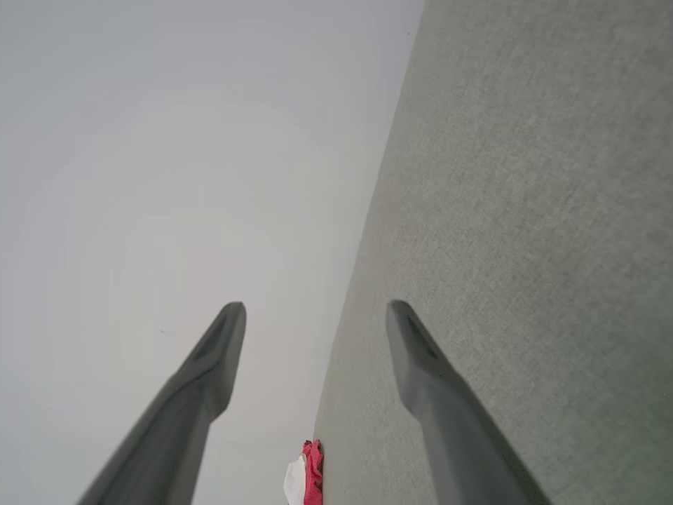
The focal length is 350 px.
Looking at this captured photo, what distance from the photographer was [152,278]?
597 mm

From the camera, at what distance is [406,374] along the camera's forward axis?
8.7cm

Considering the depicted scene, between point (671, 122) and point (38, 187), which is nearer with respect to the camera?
point (671, 122)

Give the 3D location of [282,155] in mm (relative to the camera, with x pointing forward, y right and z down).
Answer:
(550, -87, -155)

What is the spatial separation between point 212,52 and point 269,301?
1.390 feet

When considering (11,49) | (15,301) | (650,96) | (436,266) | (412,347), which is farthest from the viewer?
(15,301)

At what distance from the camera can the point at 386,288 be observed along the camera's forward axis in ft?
1.043

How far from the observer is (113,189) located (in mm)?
524

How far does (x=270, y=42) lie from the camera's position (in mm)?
467

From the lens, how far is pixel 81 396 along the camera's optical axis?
66.9cm

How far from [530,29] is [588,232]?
103mm

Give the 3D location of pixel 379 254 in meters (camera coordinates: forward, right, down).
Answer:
(0.345, 0.042, 0.003)

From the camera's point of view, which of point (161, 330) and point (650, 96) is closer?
point (650, 96)

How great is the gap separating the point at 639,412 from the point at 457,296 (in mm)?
102

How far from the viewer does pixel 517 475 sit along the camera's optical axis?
6.0 centimetres

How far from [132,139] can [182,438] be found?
0.551 meters

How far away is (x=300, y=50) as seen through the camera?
1.566 feet

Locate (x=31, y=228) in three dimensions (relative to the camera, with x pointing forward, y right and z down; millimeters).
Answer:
(525, -500, -40)

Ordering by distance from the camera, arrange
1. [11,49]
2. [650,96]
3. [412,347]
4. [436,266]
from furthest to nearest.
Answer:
[11,49], [436,266], [650,96], [412,347]

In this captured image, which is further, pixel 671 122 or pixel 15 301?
pixel 15 301

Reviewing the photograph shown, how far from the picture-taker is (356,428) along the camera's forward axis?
0.382m

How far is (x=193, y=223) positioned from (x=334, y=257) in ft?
0.840
